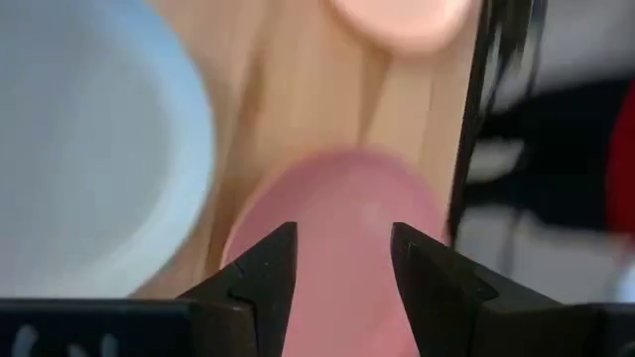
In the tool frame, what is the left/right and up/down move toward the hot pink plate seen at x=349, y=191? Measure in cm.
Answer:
Right: 1.6 cm and down: 4.9 cm.
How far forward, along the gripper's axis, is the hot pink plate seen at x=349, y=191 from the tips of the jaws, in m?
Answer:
0.165 m.
